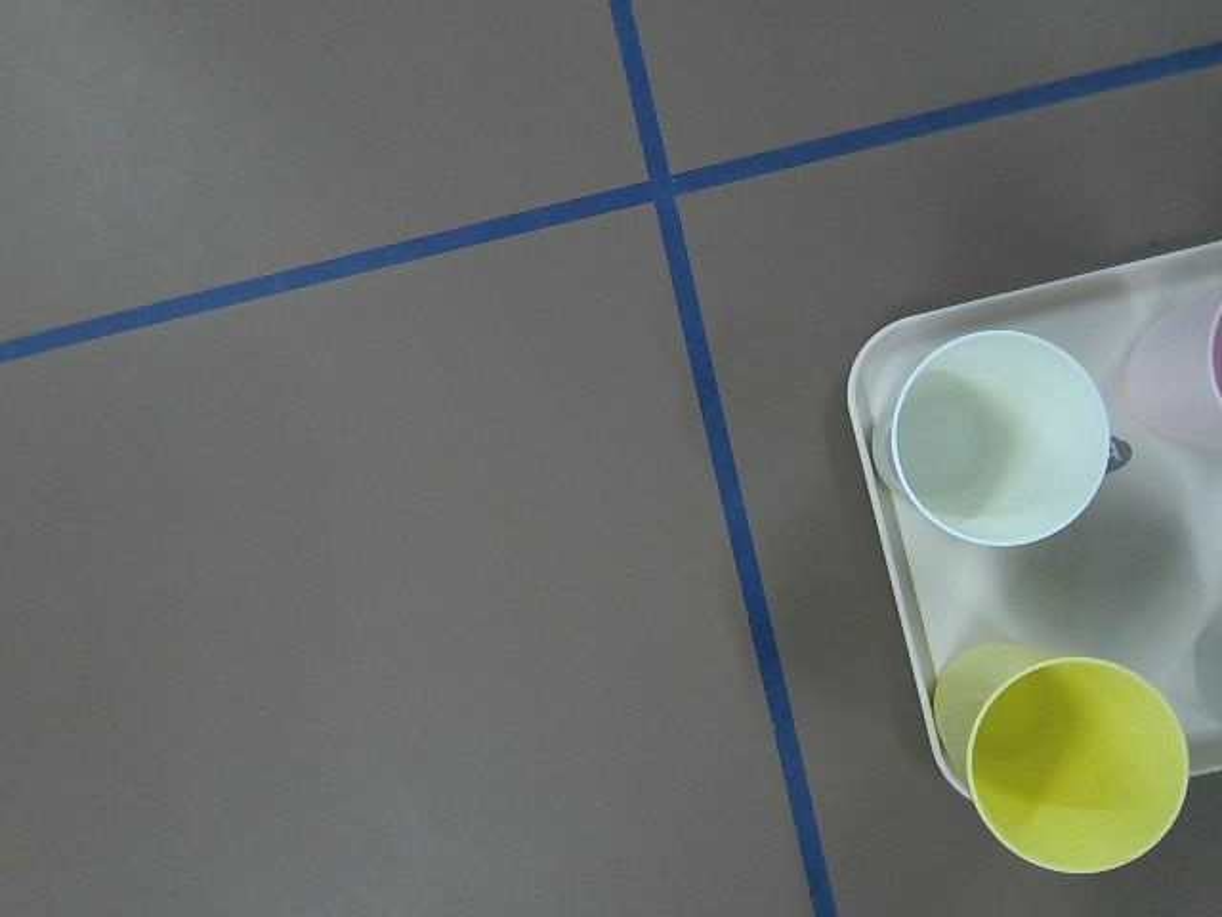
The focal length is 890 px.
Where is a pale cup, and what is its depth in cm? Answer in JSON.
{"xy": [1001, 436], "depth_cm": 39.6}
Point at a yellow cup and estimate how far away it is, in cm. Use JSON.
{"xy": [1077, 761], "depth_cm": 36.2}
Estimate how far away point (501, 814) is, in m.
0.41
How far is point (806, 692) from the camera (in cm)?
40.3
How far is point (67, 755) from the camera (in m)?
0.43
